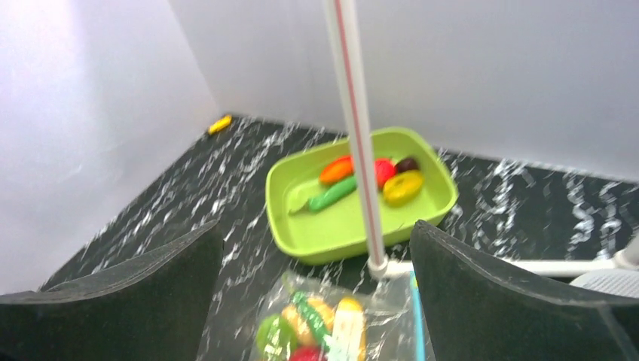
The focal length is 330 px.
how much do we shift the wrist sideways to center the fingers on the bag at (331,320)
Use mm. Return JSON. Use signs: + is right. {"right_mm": 19}
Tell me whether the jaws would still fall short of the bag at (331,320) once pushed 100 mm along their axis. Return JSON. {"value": false}
